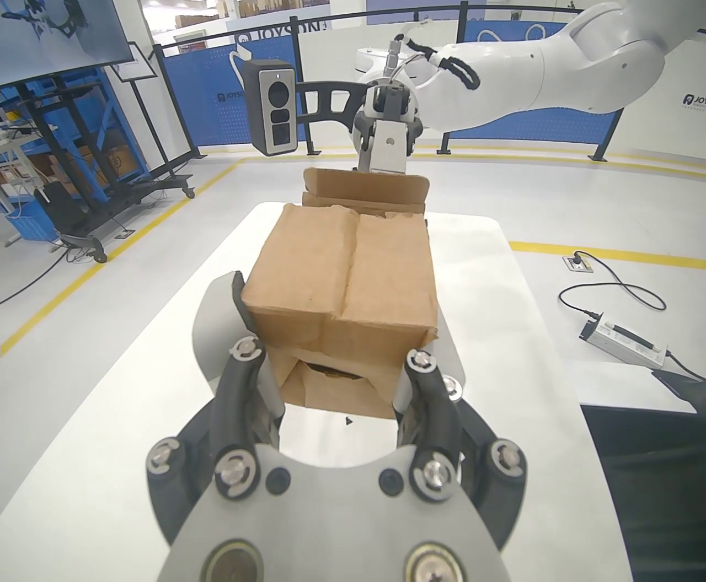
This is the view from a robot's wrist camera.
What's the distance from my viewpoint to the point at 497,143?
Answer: The point at 497,143 sits about 2.63 m away.
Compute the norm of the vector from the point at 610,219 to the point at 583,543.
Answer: Roughly 2.24 m in a straight line.
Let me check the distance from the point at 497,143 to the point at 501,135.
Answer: That's roughly 0.09 m.
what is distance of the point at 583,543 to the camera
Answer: About 0.20 m from the camera.
